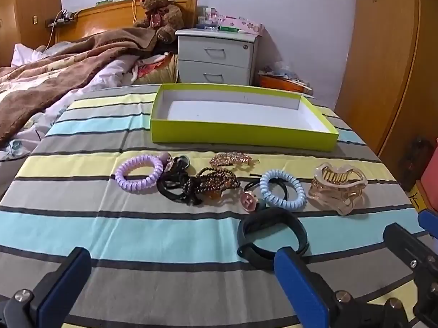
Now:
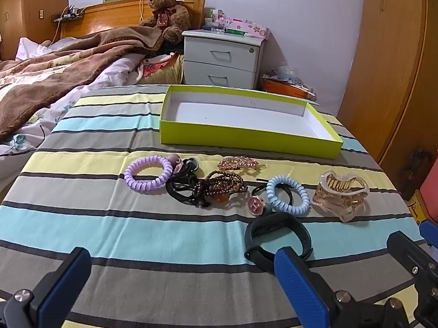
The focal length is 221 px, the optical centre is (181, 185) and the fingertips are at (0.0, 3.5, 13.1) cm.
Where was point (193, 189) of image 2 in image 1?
[183, 187]
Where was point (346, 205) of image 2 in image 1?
[343, 198]
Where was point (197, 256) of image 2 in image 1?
[188, 254]
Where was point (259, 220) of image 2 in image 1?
[252, 216]
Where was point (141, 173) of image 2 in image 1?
[132, 173]
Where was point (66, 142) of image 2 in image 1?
[59, 146]
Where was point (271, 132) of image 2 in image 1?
[265, 127]
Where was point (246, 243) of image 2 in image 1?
[239, 240]
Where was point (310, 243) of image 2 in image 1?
[306, 239]
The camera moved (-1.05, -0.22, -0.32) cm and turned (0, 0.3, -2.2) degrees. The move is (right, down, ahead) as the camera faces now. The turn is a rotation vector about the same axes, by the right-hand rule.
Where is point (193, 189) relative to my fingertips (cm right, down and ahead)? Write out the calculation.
Same point in image 1: (183, 187)
Lens distortion: small
Without the rotation = (183, 187) rotated by (0, -0.3, 2.2) degrees = (182, 187)
Parallax in x = 182 - 193 = -11 px
Pixels from centre = 182 - 181 = 1 px
Depth = (focal length * move right - pixels from centre * move ahead) / parallax = (221 * (-1.05) - 1 * (-0.32)) / (-11) = (-232.05 - (-0.32)) / (-11) = -231.73 / (-11) = 21.1 cm
Right of the camera = (x - centre x) * depth / focal length = (193 - 181) * 21.1 / 221 = 1.1 cm
Down from the camera = (y - centre y) * depth / focal length = (189 - 185) * 21.1 / 221 = 0.4 cm
Offset = (right, down, depth) - fingertips = (1.1, 0.4, 21.1) - (0.0, 3.5, 13.1) = (1.1, -3.1, 8.0) cm
Between the fingers? no
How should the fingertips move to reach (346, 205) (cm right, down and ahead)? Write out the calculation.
Same point in image 1: (343, 198)
Lens distortion: too large to triangulate
Estimated depth ~ 19.5 cm
Right of the camera ~ 18.3 cm
Down from the camera ~ 2.3 cm
Offset = (right, down, depth) - fingertips = (18.3, 2.3, 19.5) - (0.0, 3.5, 13.1) = (18.3, -1.2, 6.4) cm
Between the fingers? no
